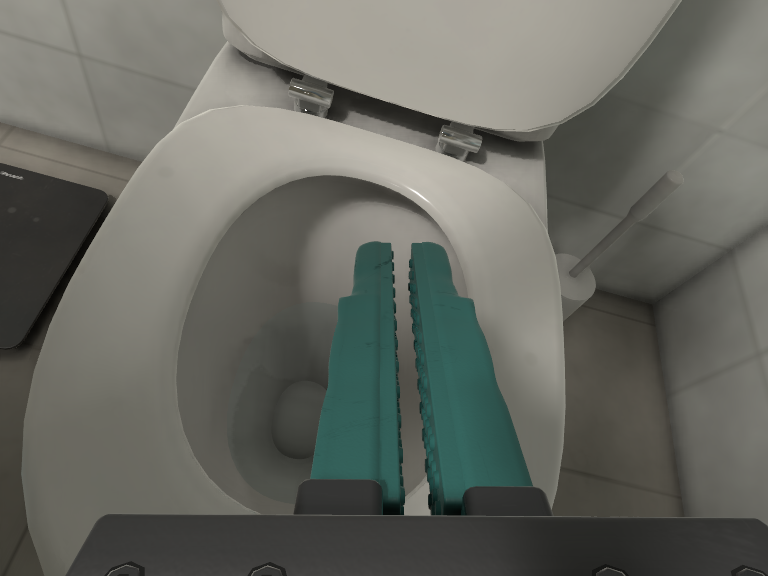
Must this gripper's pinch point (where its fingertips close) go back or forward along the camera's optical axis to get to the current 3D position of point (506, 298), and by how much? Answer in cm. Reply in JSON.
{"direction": "forward", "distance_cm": 25.2}

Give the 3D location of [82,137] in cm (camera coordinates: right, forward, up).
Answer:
(-53.6, 89.9, 26.8)

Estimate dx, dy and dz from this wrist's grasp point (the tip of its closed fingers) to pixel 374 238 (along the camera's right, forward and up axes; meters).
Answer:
(-0.016, 0.396, 0.048)

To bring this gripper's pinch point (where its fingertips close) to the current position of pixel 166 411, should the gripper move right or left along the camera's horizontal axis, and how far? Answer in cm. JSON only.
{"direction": "left", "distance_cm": 14.2}

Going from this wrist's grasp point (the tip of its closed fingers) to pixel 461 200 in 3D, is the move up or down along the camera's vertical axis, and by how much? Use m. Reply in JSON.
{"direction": "up", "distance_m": 0.073}

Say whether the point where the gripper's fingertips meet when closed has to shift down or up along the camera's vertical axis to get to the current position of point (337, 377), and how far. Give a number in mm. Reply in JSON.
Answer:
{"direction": "down", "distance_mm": 25}

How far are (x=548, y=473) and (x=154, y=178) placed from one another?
368 millimetres

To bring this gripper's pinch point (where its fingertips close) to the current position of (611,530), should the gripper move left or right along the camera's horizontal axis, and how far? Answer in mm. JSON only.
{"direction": "right", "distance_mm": 21}

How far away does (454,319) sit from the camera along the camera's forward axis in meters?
0.120

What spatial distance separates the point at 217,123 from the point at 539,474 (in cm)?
38.3

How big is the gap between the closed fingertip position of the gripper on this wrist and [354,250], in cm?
40.8

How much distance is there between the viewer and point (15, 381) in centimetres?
69.7

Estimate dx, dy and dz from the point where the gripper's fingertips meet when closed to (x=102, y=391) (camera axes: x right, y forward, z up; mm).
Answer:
(-179, 143, -71)

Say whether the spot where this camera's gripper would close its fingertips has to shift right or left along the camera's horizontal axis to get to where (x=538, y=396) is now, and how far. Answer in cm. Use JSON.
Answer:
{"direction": "right", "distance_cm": 11.1}

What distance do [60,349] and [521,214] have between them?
382mm

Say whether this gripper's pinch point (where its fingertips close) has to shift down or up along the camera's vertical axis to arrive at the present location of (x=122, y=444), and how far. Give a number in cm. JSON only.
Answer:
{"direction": "down", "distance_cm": 10.0}

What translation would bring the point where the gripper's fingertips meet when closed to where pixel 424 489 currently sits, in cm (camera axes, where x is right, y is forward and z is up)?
(2.1, 16.3, -13.9)

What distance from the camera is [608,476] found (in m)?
0.835

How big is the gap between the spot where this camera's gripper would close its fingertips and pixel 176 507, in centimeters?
21.9

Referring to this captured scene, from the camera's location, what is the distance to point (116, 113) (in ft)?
2.751
